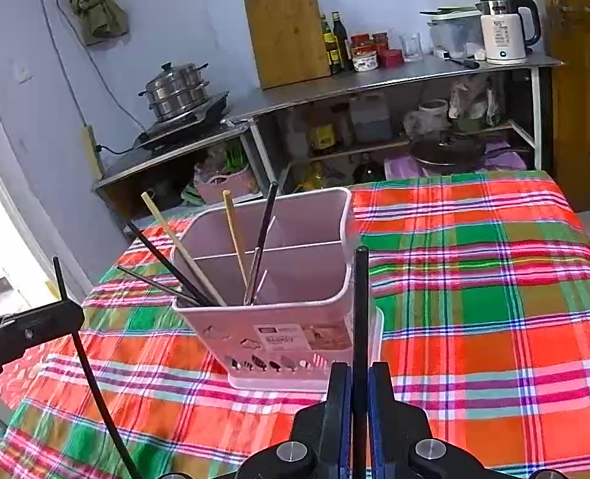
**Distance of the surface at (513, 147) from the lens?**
Approx. 132.4 centimetres.

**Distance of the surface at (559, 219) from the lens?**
Approx. 38.3 centimetres.

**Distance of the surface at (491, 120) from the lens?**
Approx. 143.3 centimetres.

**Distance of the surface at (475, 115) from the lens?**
Approx. 144.0 centimetres.

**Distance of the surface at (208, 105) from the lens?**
Approx. 141.1 centimetres.

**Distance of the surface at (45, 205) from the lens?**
Approx. 123.2 centimetres.

